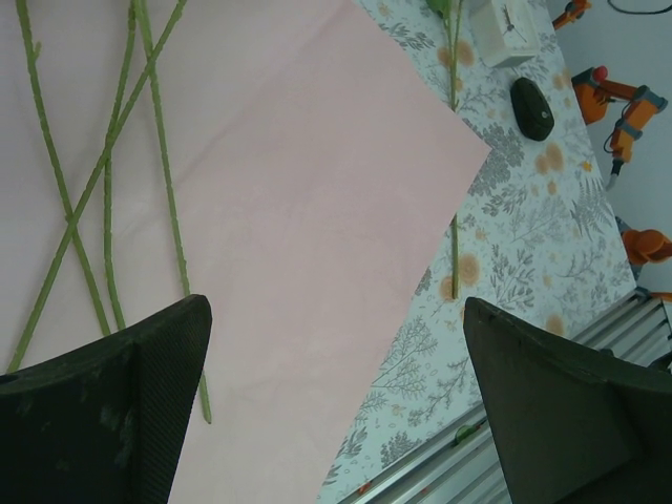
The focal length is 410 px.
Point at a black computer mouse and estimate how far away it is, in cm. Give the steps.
Location: (536, 120)
Opposite edges: (519, 78), (542, 140)
Span in pixels = √((542 − 519)² + (140 − 78)²) = 66 px
Physical span ≈ 9.7 cm
Distance = focal length × physical span / span in pixels = 410 × 9.7 / 66 = 60.3 cm
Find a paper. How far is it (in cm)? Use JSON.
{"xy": [326, 170], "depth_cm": 42.1}
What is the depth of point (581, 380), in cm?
7.5
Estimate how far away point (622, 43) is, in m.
0.687
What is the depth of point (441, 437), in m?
0.445
